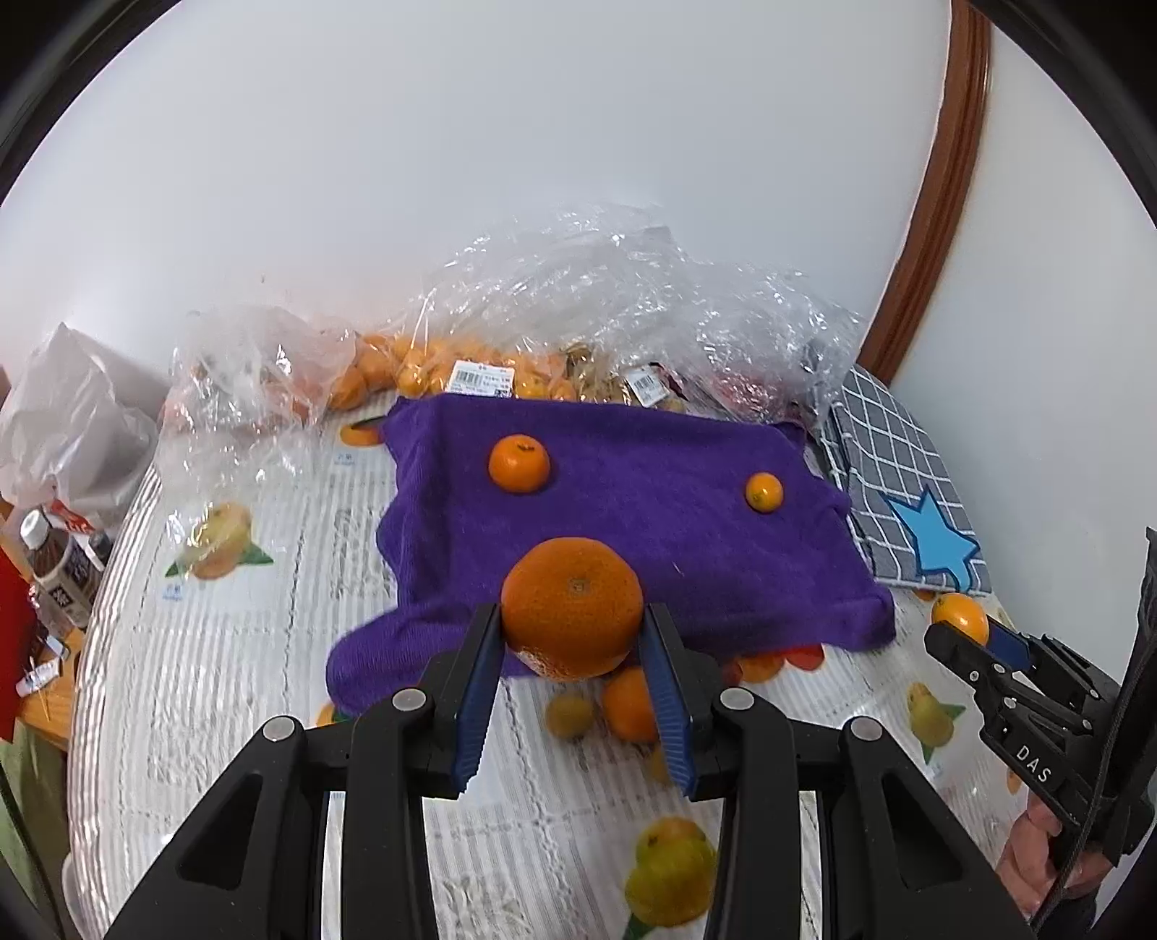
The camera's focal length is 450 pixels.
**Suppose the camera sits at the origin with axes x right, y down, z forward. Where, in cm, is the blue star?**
(39.9, 5.2, 35.4)

